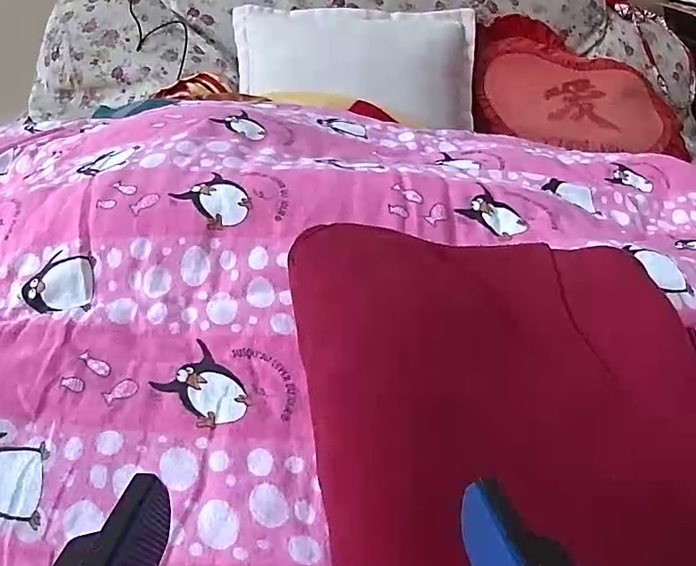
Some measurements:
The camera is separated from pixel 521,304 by 249 millimeters.
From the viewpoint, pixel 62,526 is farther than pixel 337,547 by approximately 34 millimeters.
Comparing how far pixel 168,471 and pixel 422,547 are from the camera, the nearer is pixel 422,547.
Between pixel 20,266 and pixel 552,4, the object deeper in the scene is pixel 552,4.
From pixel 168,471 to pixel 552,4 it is 1081 millimeters.
